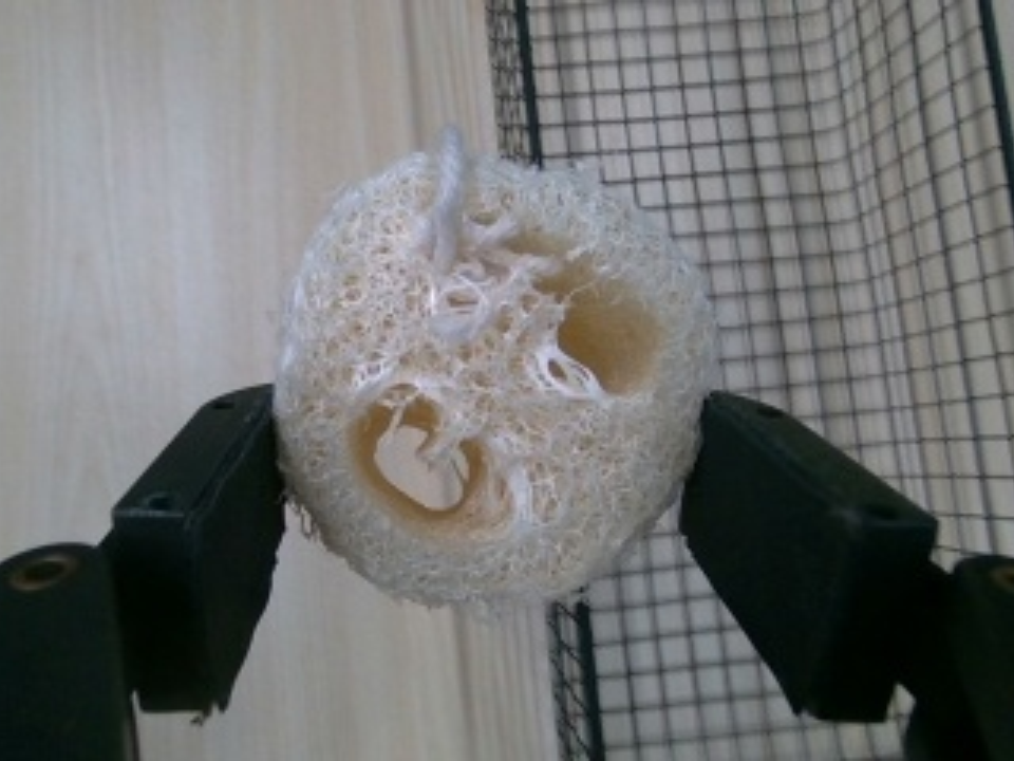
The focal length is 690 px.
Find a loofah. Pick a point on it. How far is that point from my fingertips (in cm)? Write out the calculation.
Where the fingertips would meet: pixel (471, 433), depth ≈ 11.2 cm
Loofah: pixel (495, 359), depth ≈ 8.5 cm
Ahead = object depth − fingertip depth = 8.5 − 11.2 = -2.7 cm
Right of the fingertips ≈ 0.1 cm
Down from the fingertips ≈ -1.1 cm
Distance = √(ahead² + right² + down²) = √((-2.7)² + 0.1² + (-1.1)²) = 2.9 cm
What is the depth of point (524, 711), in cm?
26.3
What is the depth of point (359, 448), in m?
0.088
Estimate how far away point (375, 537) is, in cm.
8.8
